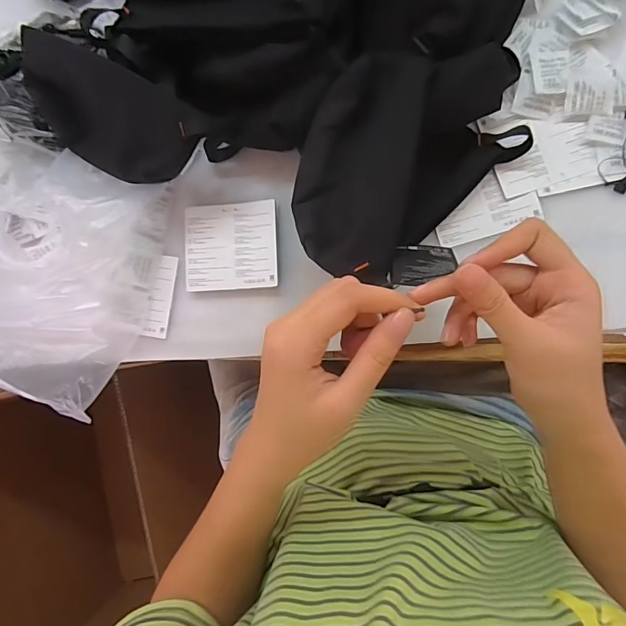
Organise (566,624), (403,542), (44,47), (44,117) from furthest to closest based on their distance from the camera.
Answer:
(44,117)
(44,47)
(403,542)
(566,624)

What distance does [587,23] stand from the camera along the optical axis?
0.38 m

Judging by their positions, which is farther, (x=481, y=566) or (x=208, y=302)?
(x=208, y=302)

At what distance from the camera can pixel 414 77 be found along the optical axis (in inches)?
12.69

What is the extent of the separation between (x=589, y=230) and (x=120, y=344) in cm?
47.7

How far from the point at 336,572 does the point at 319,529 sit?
4.0 cm

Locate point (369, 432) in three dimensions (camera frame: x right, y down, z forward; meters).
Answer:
(0.049, 0.104, 0.360)

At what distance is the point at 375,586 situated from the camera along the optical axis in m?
0.23

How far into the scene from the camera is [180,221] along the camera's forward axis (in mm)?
441

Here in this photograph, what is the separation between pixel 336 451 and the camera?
13.75 inches

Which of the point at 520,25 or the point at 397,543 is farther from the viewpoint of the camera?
the point at 520,25

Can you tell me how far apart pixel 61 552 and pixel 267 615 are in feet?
3.61

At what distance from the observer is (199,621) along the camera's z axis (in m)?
0.27

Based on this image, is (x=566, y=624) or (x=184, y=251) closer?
(x=566, y=624)

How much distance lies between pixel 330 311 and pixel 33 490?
1.16m

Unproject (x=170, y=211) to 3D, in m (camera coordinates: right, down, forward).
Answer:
(-0.155, -0.111, 0.450)

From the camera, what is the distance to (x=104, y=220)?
372 mm

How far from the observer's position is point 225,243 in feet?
1.41

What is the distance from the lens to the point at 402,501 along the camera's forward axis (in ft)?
1.01

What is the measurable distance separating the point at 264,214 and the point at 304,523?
285mm

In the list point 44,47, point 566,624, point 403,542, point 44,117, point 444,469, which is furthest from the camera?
point 44,117

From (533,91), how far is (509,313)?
288 mm

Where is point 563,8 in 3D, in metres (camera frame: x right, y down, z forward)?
(0.236, -0.288, 0.389)
